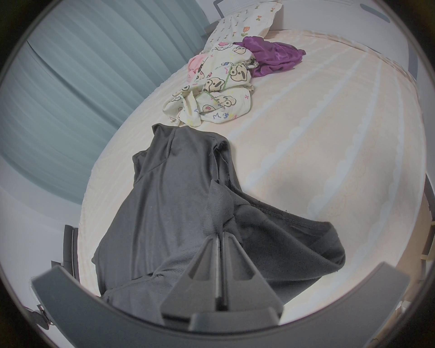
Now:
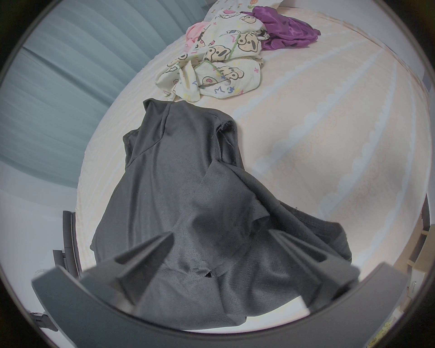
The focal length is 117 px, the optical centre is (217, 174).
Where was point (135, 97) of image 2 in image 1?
[143, 121]
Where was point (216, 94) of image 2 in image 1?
[214, 120]
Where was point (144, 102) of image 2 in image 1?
[152, 126]
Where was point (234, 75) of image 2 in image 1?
[228, 103]
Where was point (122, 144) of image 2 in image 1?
[131, 163]
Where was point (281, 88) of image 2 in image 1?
[269, 110]
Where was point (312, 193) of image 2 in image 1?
[300, 196]
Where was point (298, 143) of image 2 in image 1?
[284, 155]
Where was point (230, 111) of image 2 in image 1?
[226, 133]
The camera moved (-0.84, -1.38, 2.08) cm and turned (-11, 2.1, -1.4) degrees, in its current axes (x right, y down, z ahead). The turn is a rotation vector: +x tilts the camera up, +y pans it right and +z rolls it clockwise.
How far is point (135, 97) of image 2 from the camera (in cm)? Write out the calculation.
Match in image 1: (143, 121)
Lens distortion: too large to triangulate
Estimated depth ~ 38.5 cm
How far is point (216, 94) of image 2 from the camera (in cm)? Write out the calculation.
Match in image 1: (214, 120)
Lens distortion: too large to triangulate
Estimated depth ~ 16.8 cm
